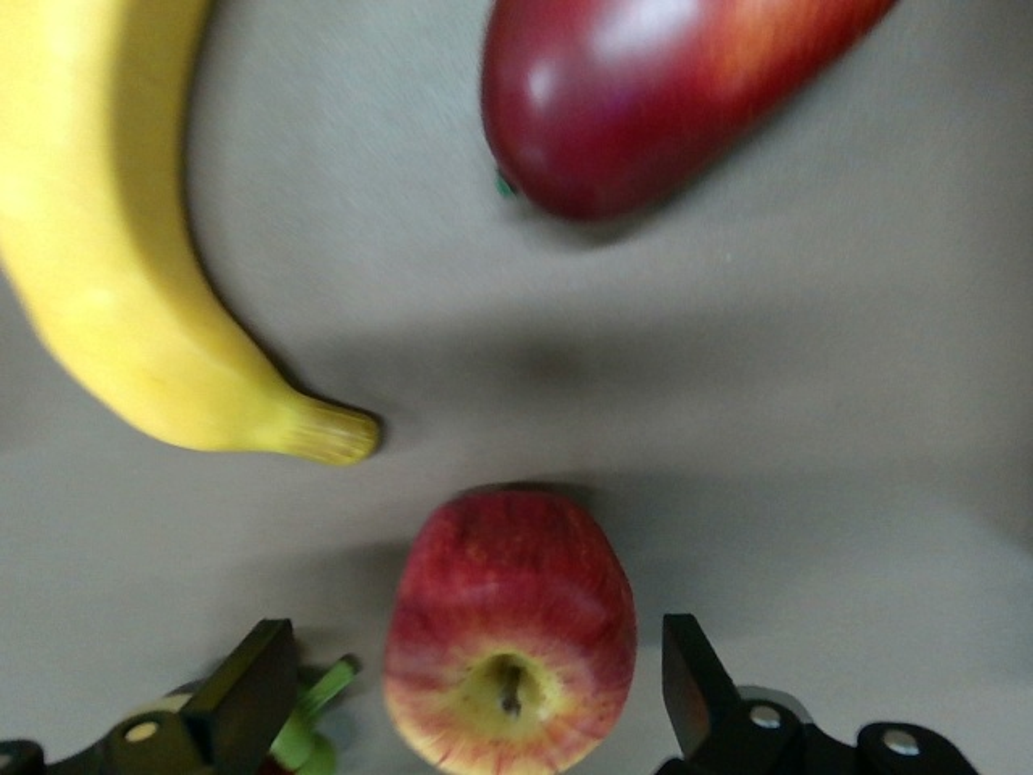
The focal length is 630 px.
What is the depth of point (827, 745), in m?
0.104
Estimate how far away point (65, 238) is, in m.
0.145
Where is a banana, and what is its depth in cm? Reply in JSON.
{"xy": [102, 267], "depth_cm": 15.0}
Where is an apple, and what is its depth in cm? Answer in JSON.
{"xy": [510, 649], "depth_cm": 15.6}
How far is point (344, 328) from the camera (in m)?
0.185
